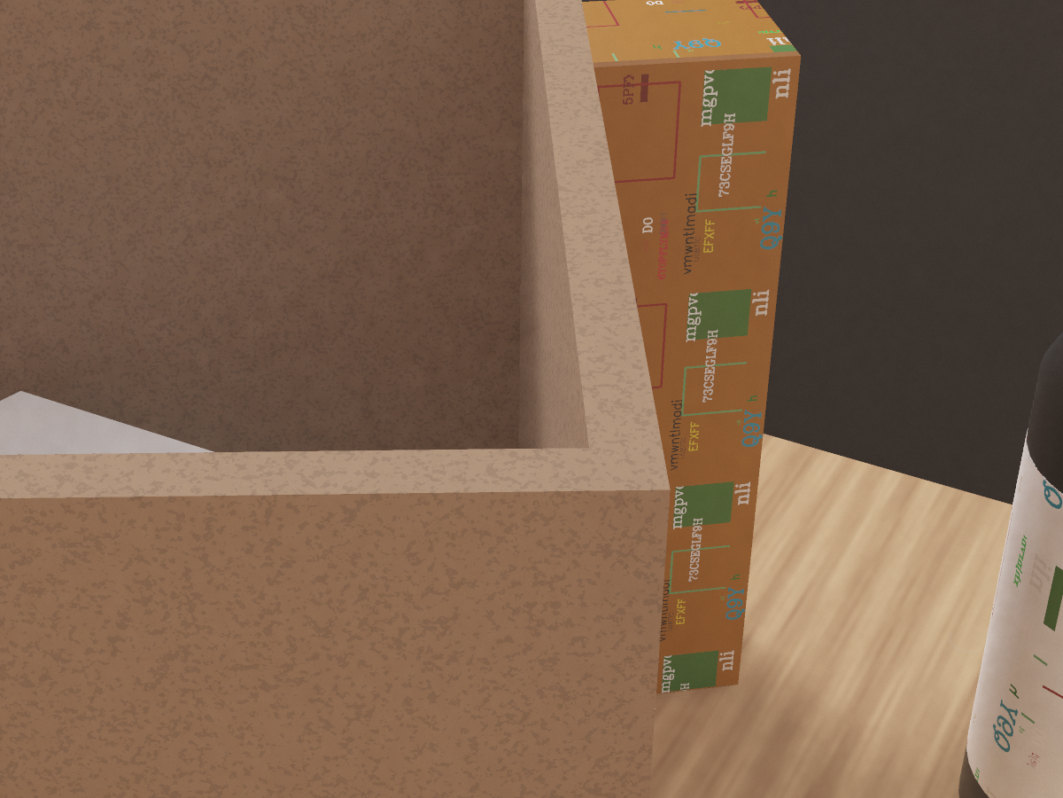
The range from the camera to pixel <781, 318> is 94.8cm.
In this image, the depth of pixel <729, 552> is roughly 46.5cm.
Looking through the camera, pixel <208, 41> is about 36.2cm away.
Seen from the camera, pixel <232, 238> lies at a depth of 38.7cm.
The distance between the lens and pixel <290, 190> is 38.1cm.
